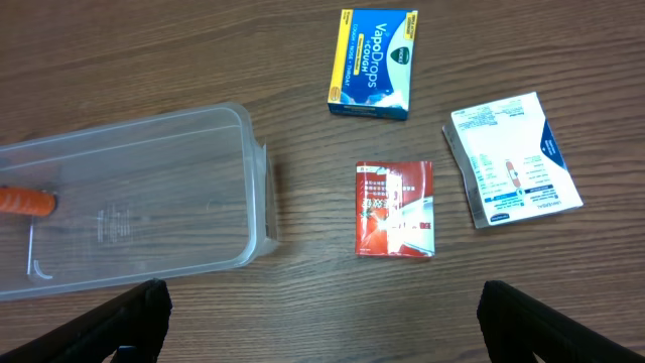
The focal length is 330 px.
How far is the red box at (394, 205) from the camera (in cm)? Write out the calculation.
True size ≈ 8.6 cm
Endpoints: (394, 162), (394, 256)
Size in the image = 256 − 162 = 94 px
Distance = focal length × true size / size in the image = 330 × 8.6 / 94 = 30.2 cm
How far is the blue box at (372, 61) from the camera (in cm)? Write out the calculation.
True size ≈ 7.9 cm
Endpoints: (334, 58), (411, 65)
Size in the image = √((411 − 334)² + (65 − 58)²) = 77 px
Distance = focal length × true size / size in the image = 330 × 7.9 / 77 = 33.9 cm
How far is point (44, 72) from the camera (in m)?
0.434
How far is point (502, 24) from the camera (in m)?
0.352
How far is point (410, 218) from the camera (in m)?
0.292
